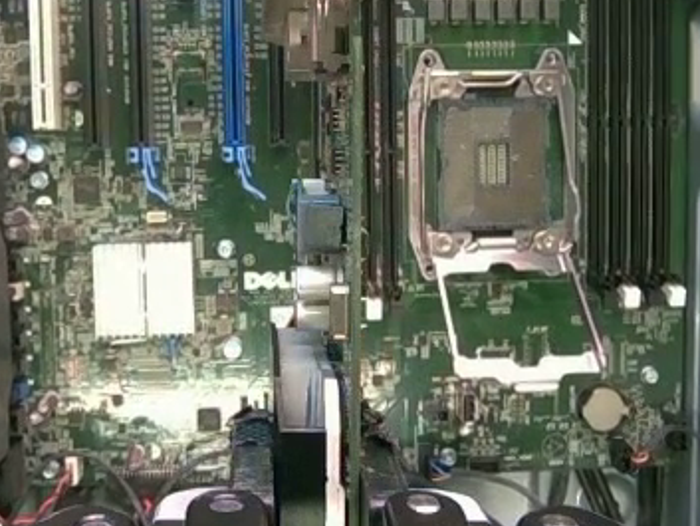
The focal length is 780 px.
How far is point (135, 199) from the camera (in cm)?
34.7
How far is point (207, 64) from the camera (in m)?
0.345
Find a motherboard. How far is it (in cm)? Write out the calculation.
Location: (504, 96)
Edge pixels: (4, 157), (684, 128)
Size in the image = sqrt((684 - 4)^2 + (157 - 128)^2) = 681 px
True size: about 30.5 cm
Distance from the camera = focal length * true size / size in the image = 780 * 30.5 / 681 = 34.9 cm
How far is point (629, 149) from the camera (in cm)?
35.1
